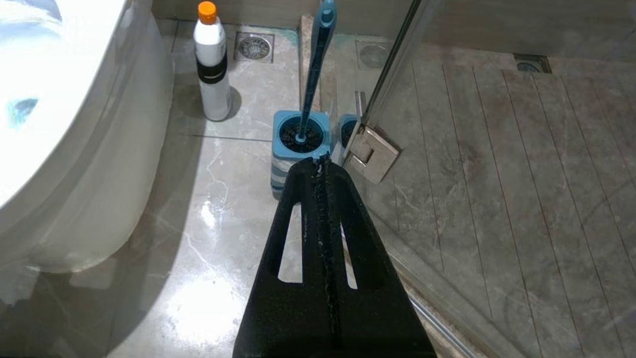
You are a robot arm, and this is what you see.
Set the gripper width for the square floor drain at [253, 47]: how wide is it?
About 9.4 centimeters.

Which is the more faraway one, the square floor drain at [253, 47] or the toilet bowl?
The square floor drain sits farther back.

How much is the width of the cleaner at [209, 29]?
Best guess: 5.5 centimeters.

